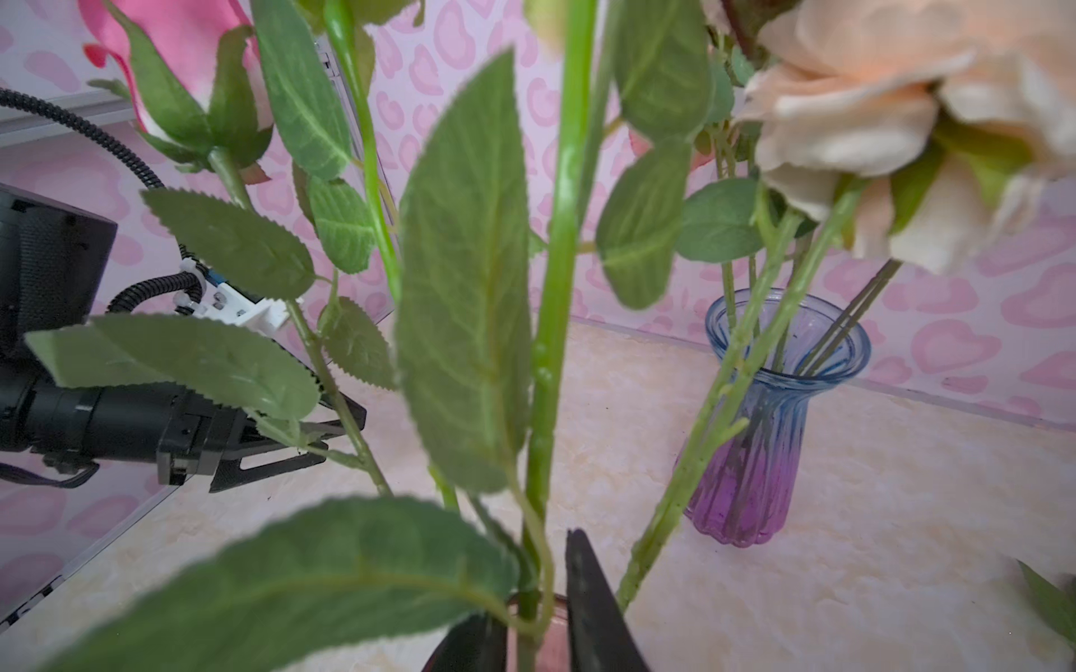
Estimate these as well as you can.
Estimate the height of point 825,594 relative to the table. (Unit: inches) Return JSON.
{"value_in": 0.0}

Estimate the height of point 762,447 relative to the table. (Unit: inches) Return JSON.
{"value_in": 5.3}

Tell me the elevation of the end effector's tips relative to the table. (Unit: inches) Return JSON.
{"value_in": 11.9}

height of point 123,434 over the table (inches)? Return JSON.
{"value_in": 10.2}

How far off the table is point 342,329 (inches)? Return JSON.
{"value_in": 12.4}

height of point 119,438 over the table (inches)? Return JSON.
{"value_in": 10.2}

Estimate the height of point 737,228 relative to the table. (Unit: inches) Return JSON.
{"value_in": 13.4}

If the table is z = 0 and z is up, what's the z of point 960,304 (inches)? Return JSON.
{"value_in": 4.3}

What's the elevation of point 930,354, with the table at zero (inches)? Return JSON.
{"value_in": 1.6}

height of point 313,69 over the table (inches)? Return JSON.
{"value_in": 15.7}

